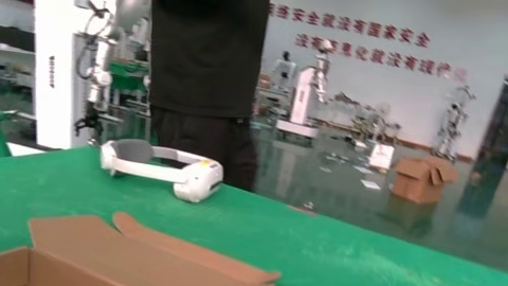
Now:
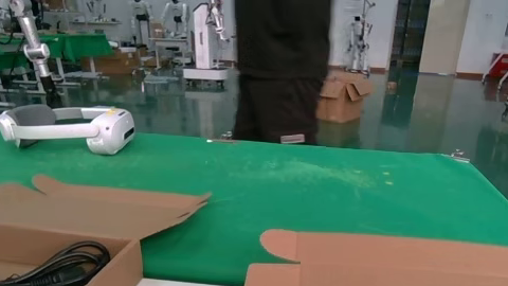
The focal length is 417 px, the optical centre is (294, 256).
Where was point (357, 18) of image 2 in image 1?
[454, 106]
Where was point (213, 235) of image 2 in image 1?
out of view
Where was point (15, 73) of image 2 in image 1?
[132, 94]
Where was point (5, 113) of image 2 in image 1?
[110, 144]
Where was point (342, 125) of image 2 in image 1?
[418, 205]
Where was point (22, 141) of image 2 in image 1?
[117, 172]
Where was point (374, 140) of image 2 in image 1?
[446, 227]
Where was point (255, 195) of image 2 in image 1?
[325, 284]
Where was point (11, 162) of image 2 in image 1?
[100, 190]
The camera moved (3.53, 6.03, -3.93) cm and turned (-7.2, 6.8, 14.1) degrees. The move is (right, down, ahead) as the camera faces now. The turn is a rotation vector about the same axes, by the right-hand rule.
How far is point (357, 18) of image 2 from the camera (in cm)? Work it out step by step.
In image 1: (454, 106)
Lens distortion: small
Corrected for the turn = (454, 106) rotated by (7.2, -6.8, -14.1) degrees = (359, 20)
Shift in x = 359 - 357 = 2 px, too small to triangulate
Depth by eye ≈ 523.2 cm
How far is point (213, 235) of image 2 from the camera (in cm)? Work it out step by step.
In image 1: out of view, so can't triangulate
Depth by eye ≈ 56.9 cm
